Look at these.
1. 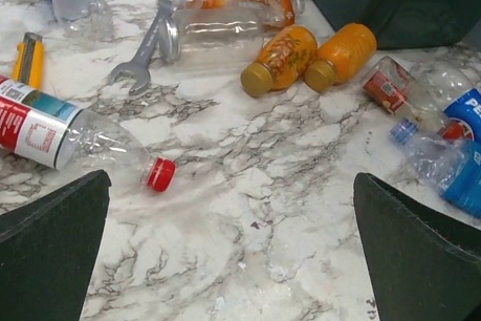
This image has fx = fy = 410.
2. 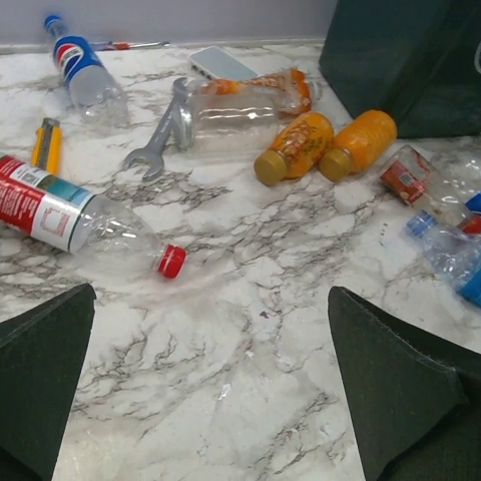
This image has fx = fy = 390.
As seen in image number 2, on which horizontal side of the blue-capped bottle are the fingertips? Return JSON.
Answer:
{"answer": "right"}
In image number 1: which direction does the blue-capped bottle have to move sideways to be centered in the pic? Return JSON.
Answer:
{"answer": "right"}
